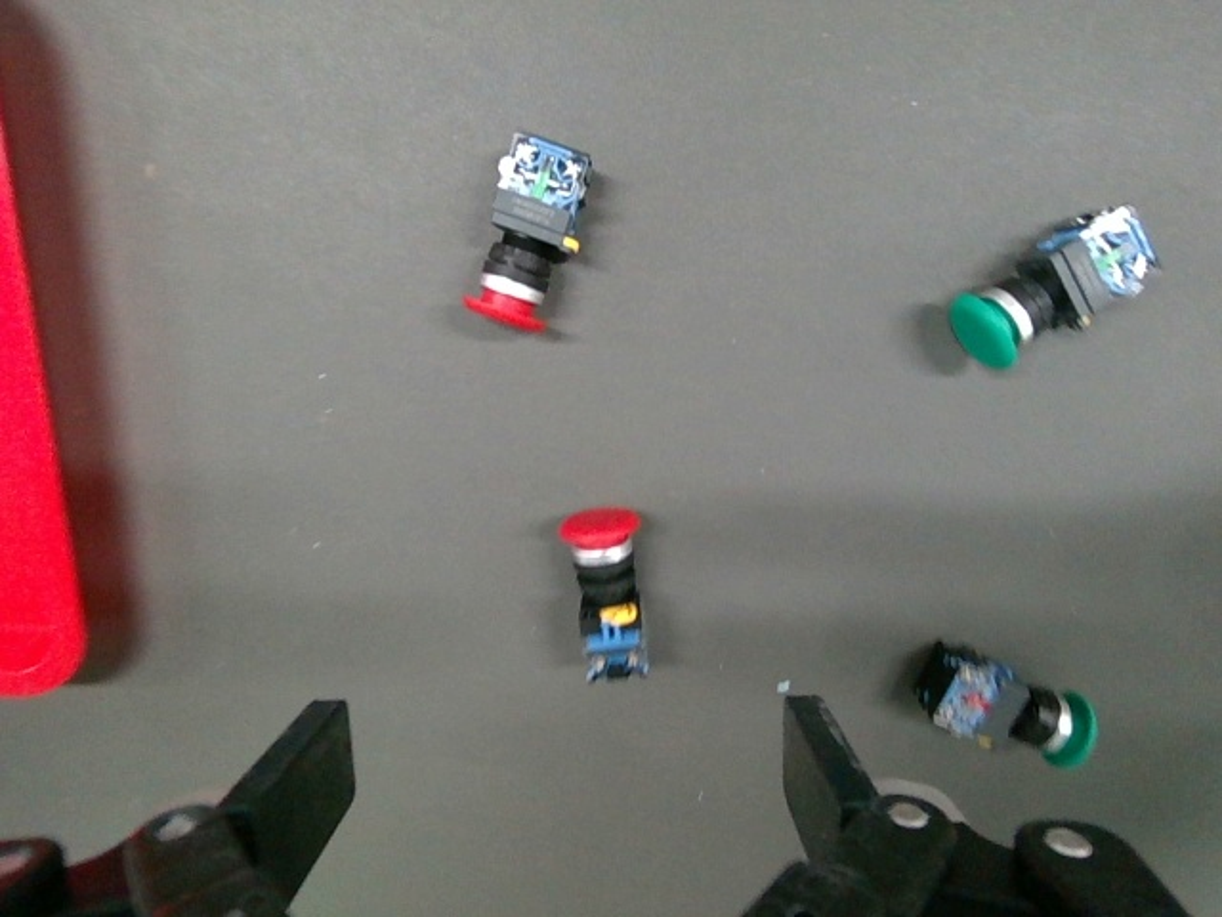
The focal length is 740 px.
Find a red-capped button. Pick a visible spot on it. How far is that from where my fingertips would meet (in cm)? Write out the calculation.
Where the fingertips would meet: at (570, 746), depth ≈ 16.4 cm
Red-capped button: at (604, 526), depth ≈ 34.9 cm
Forward = object depth - fingertip depth = 34.9 - 16.4 = 18.5 cm
Right of the fingertips ≈ 0.4 cm
Down from the fingertips ≈ -3.4 cm
Straight-line distance = √(forward² + right² + down²) = √(18.5² + 0.4² + (-3.4)²) = 18.8 cm
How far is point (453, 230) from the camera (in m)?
0.340
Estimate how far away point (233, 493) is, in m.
0.370
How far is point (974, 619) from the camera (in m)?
0.382
